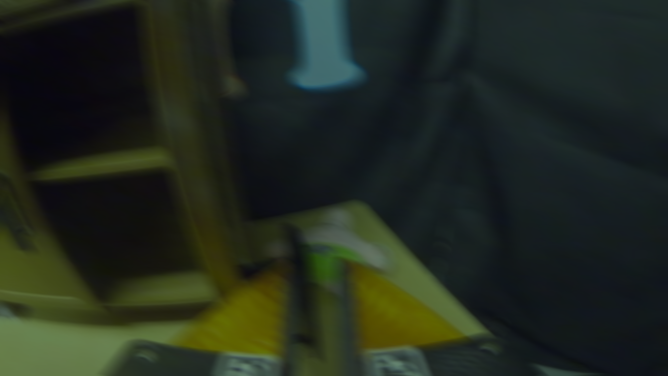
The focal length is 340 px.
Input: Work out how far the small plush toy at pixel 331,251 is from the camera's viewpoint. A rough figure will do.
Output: about 64 centimeters
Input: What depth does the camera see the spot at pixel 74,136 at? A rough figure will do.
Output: about 46 centimeters
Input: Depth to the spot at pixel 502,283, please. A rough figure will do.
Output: about 104 centimeters
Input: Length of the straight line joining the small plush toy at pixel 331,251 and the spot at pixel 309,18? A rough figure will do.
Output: about 61 centimeters
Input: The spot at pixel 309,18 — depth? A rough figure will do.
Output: about 71 centimeters
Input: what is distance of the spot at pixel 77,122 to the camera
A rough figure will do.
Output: about 54 centimeters
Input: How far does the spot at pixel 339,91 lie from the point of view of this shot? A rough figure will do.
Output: about 83 centimeters
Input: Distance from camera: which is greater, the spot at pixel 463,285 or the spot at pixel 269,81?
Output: the spot at pixel 463,285
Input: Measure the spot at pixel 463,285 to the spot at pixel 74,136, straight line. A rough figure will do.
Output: about 140 centimeters
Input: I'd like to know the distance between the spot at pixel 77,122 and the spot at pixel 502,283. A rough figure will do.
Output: about 136 centimeters
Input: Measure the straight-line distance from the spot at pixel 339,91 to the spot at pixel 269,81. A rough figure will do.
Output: about 19 centimeters
